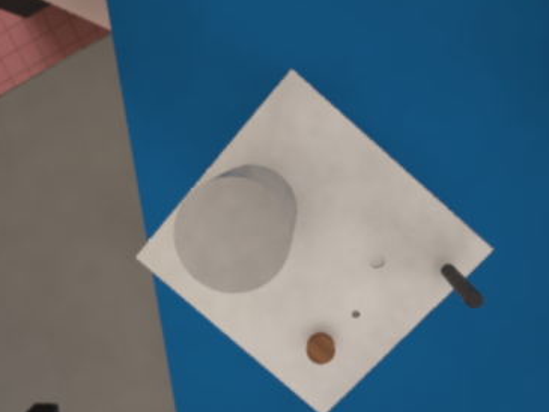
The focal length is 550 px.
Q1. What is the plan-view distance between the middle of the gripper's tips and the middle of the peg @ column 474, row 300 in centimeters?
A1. 7.5

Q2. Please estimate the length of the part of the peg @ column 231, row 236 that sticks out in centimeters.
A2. 7.0

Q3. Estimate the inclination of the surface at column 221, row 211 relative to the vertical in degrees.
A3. 90

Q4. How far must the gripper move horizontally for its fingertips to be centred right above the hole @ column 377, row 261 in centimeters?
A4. 3.7

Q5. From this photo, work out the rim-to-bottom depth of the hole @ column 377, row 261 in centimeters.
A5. 0.3

